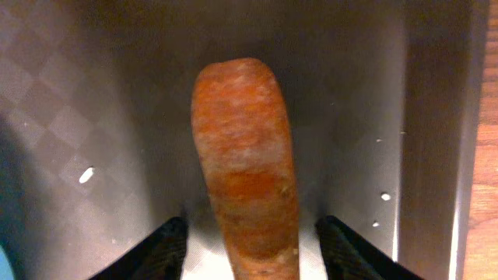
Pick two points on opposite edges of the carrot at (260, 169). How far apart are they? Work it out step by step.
True size ~ 2.5 cm
Edge pixels: (205, 179), (293, 164)
Size in the image = sqrt((293 - 205)**2 + (179 - 164)**2) = 89 px
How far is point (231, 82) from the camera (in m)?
0.063
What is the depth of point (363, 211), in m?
0.096
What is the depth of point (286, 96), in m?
0.087
